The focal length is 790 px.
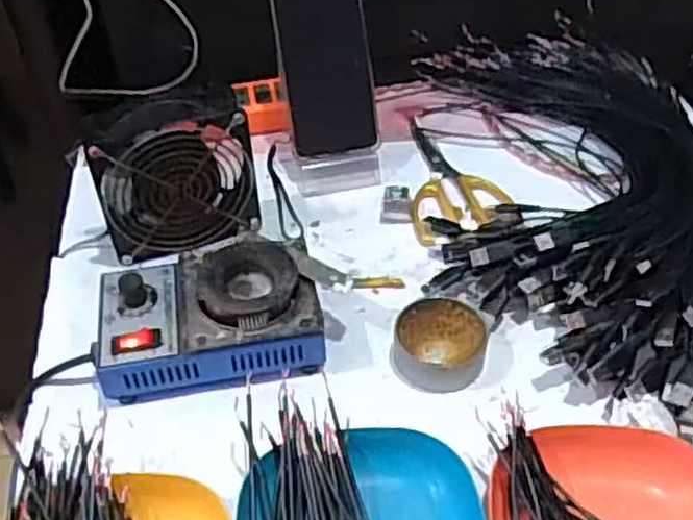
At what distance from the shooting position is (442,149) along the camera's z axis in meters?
0.727

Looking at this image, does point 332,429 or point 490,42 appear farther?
point 490,42

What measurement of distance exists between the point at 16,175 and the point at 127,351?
0.403 meters

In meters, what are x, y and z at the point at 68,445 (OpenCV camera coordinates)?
(-0.164, 0.109, 0.467)

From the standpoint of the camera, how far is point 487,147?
721 mm

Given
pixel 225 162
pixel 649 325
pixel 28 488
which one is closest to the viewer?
pixel 28 488

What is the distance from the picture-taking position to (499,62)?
773mm

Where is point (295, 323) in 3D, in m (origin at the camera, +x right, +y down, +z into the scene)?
(-0.034, 0.043, 0.530)

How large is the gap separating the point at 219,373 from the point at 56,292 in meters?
0.161

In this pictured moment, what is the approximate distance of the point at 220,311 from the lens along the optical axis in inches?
20.97

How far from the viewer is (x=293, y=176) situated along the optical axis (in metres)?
0.707

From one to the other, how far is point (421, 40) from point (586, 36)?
0.528 feet

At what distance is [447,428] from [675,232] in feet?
0.748

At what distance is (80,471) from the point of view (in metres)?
0.462

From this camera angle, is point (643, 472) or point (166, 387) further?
point (166, 387)

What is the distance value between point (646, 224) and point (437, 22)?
304mm

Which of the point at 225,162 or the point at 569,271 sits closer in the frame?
the point at 569,271

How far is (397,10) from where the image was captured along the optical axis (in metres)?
0.755

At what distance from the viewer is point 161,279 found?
0.563 m

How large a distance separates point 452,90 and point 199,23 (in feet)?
0.817

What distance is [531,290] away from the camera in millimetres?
559

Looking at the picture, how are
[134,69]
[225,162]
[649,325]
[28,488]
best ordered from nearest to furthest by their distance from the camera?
[28,488]
[649,325]
[225,162]
[134,69]

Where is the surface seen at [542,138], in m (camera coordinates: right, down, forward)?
(0.182, -0.114, 0.731)
